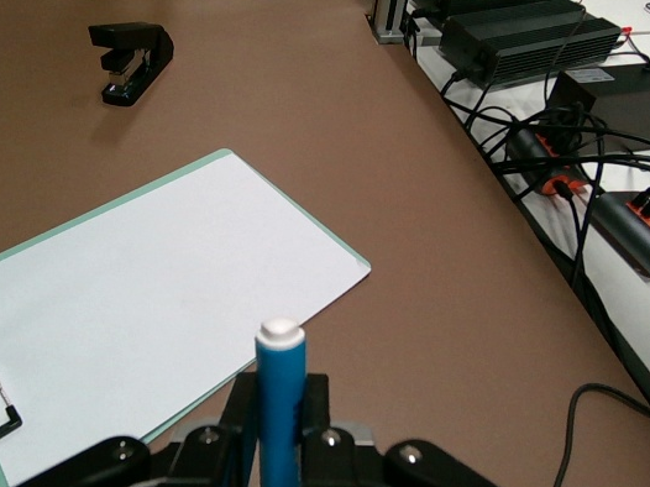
- Estimate depth: pixel (472, 354).
- The camera is 15.1 inches from pixel (472, 354).
- Give me the range from the camera to the short bright-blue marker at (282, 420).
- 6.1 inches or so.
- What is the depth separation between pixel (544, 360) and pixel (378, 124), the farther of the two?
- Something like 7.8 inches.
- How far does pixel (540, 178) lie from the point of view of this shot?
- Approximately 20.0 inches.
- What depth would a depth sensor at the camera report for pixel (270, 56)?
- Close to 26.4 inches.
